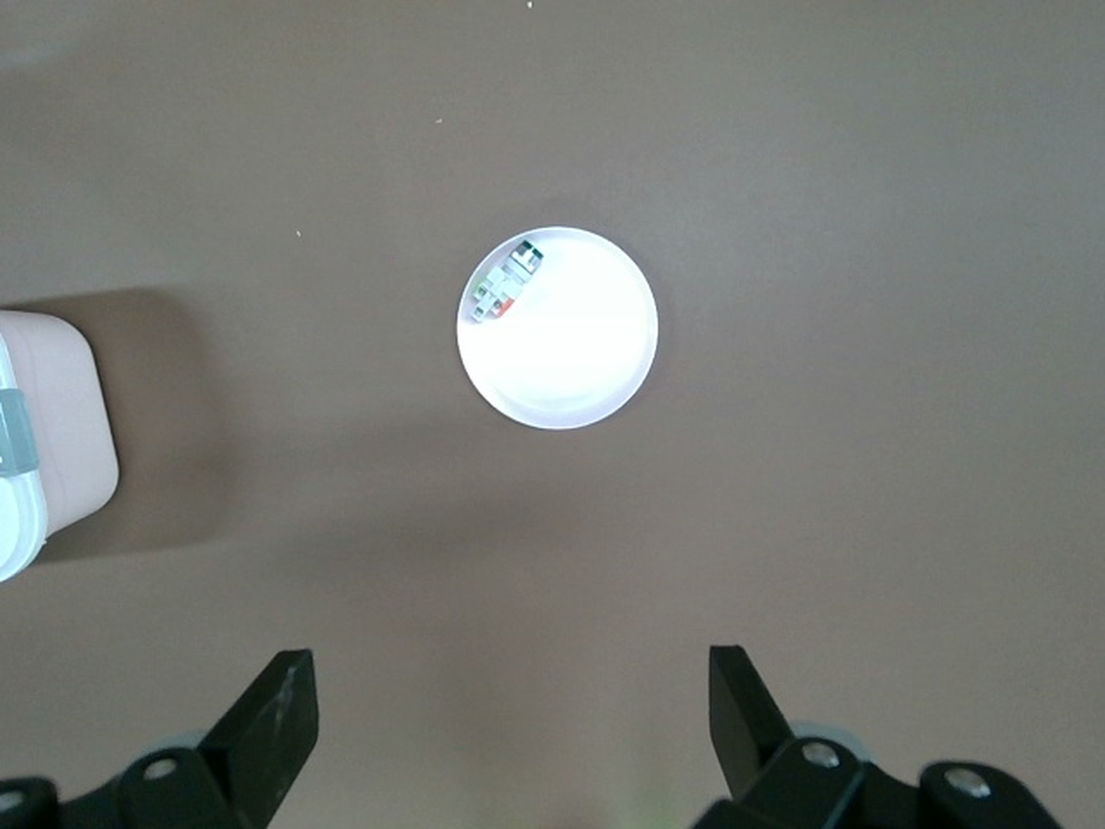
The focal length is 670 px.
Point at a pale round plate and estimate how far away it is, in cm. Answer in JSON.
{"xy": [565, 358], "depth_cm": 62.9}
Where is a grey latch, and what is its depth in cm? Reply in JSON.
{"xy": [18, 439], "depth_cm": 50.1}
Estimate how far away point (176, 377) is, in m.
0.65
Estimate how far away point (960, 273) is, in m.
0.61
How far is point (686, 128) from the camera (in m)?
0.60
